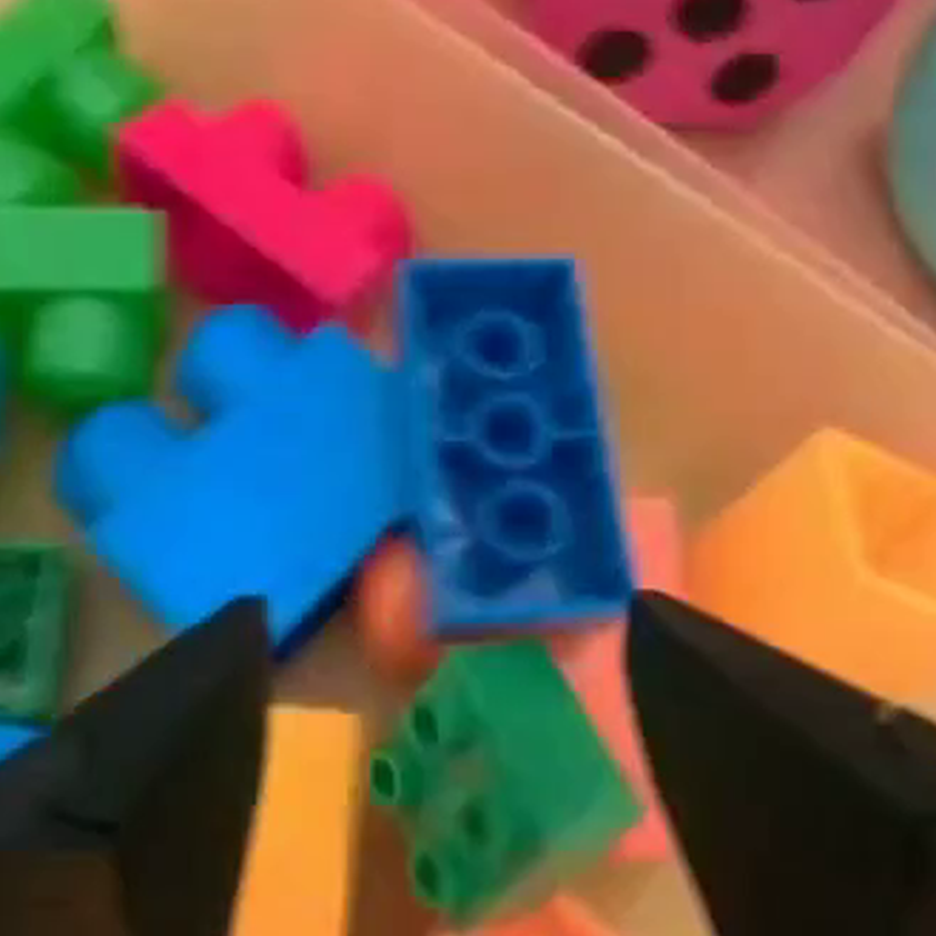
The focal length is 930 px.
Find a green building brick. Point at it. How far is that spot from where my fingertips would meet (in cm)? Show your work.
Where the fingertips would meet: pixel (440, 624), depth ≈ 11.0 cm
Green building brick: pixel (502, 789), depth ≈ 13.7 cm
Ahead = object depth - fingertip depth = 13.7 - 11.0 = 2.7 cm
Right of the fingertips ≈ 1.2 cm
Down from the fingertips ≈ 3.0 cm
Distance = √(ahead² + right² + down²) = √(2.7² + 1.2² + 3.0²) = 4.2 cm
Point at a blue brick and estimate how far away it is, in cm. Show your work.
Position in the image: (507, 456)
Opposite edges: (474, 259), (535, 624)
Apparent size = √((535 - 474)² + (624 - 259)²) = 370 px
True size ≈ 6.5 cm
Distance = focal length × true size / apparent size = 930 × 6.5 / 370 = 16.3 cm
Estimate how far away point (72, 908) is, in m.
0.052
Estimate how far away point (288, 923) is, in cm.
15.0
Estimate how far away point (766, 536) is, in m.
0.157
